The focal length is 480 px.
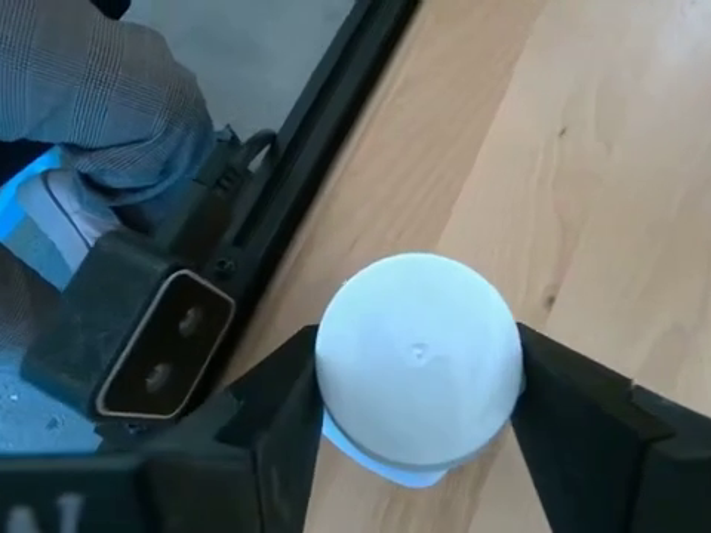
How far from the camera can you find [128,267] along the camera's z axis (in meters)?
0.126

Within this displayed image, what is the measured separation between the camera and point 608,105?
18.6 centimetres

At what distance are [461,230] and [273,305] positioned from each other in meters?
0.075

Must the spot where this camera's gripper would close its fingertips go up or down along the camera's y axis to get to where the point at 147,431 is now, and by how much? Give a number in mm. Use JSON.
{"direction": "down", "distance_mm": 33}

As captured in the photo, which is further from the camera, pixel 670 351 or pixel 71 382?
pixel 670 351

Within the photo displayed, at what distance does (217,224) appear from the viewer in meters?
0.152

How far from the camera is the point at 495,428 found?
0.281 feet

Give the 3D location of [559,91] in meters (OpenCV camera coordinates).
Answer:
(0.083, -0.071, 0.190)

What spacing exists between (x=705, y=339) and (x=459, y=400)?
0.121 metres

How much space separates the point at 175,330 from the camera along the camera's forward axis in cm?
13.4

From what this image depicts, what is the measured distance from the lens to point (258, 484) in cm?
5.7

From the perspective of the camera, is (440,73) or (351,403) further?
(440,73)

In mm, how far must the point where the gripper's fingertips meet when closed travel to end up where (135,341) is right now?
70

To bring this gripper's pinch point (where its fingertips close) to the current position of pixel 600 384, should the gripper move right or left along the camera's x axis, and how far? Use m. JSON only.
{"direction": "right", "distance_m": 0.025}

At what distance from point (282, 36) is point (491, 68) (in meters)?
1.093

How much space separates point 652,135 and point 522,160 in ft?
0.170

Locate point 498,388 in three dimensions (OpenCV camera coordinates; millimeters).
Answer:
(26, 23, 87)

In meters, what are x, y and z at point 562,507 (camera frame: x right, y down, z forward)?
(0.034, 0.040, 0.077)

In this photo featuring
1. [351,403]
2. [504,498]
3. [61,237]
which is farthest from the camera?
[61,237]

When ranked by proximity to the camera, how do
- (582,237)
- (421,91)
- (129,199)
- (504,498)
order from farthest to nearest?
(129,199)
(421,91)
(582,237)
(504,498)

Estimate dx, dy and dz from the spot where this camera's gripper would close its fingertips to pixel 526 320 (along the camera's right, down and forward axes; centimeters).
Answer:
(4.6, 0.0, 5.5)

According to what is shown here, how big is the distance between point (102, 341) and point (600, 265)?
0.159 meters

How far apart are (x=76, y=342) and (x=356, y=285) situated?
7.6 centimetres

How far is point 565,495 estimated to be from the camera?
3.00 inches

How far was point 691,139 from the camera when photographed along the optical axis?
7.04 inches

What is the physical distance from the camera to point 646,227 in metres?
0.170

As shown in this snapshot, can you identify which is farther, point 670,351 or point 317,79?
point 317,79
